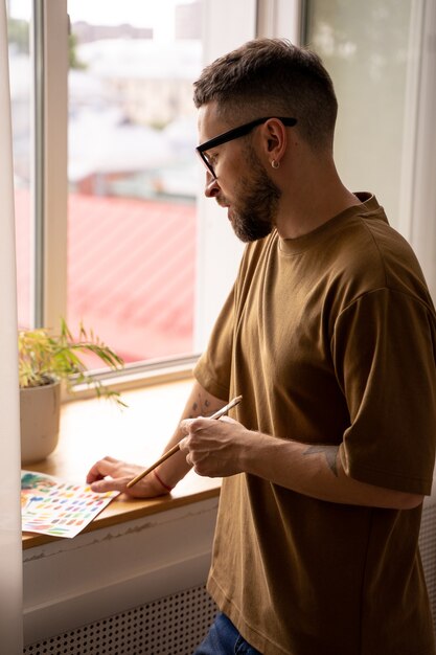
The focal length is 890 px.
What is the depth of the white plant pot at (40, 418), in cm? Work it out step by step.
Edges: (40, 385), (40, 461)
True size: about 16.3 cm
Size in pixels = 461 - 385 = 76 px
Depth = focal length * true size / size in pixels = 890 * 16.3 / 76 = 190.9 cm
